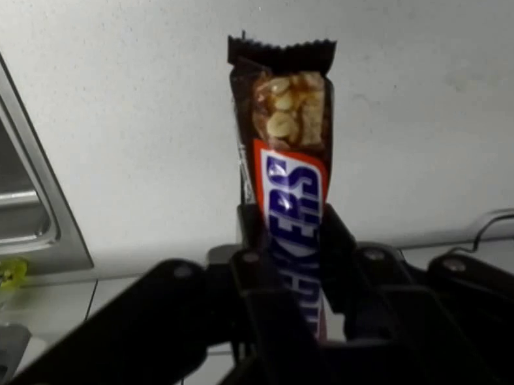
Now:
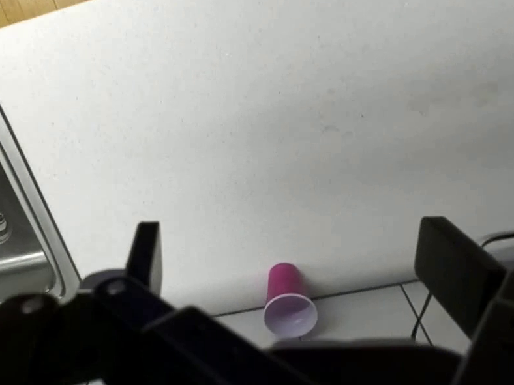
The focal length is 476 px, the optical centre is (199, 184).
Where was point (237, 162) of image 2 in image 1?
hidden
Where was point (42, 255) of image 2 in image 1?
[34, 194]
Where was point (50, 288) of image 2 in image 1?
[44, 231]
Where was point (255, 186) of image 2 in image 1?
hidden
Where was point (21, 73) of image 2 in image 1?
[20, 7]
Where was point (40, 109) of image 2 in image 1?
[41, 50]
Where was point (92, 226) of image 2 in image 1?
[92, 176]
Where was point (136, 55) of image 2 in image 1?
out of view
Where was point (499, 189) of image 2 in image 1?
out of view
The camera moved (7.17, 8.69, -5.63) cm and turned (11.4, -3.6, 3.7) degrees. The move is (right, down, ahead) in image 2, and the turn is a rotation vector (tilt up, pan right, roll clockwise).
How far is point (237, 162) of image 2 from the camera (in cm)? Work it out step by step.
Same point in image 1: hidden, so can't triangulate
Depth ≈ 82.3 cm
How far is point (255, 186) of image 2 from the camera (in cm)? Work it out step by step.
Same point in image 1: hidden, so can't triangulate
Depth ≈ 84.1 cm
